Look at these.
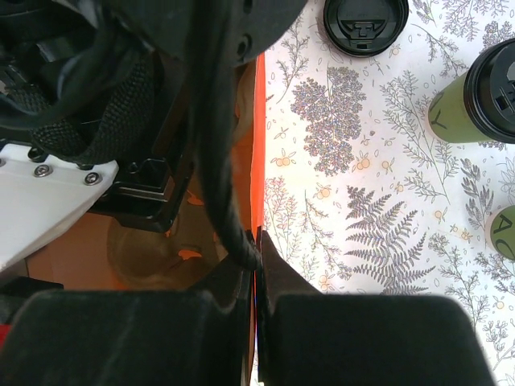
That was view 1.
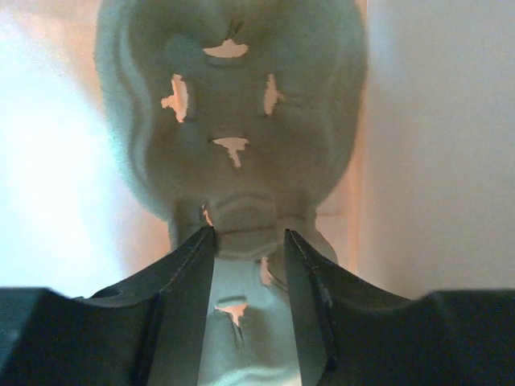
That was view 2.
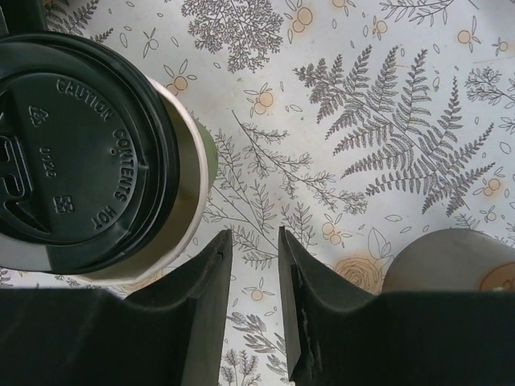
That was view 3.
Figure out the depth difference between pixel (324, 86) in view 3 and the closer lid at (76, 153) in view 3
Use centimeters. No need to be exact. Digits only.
11

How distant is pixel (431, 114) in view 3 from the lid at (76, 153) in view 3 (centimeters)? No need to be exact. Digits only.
22

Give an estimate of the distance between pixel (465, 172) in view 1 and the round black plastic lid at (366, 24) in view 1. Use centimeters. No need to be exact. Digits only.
21

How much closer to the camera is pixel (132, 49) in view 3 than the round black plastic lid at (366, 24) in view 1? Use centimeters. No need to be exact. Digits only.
14

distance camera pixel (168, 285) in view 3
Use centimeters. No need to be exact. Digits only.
8

